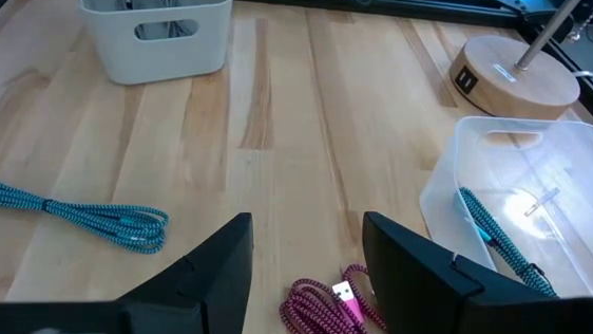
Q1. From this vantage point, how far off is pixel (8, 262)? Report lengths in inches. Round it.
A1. Roughly 9 in.

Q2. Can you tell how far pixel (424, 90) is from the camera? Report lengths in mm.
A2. Roughly 420 mm.

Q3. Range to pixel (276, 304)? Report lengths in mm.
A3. Roughly 234 mm.

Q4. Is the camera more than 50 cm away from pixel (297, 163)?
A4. No.

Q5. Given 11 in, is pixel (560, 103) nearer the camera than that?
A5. No.

